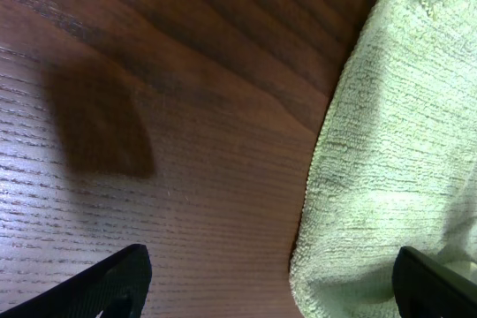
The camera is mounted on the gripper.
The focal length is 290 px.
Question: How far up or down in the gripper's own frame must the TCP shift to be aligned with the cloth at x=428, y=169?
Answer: down: 23 mm

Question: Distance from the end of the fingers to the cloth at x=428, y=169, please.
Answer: 159 mm

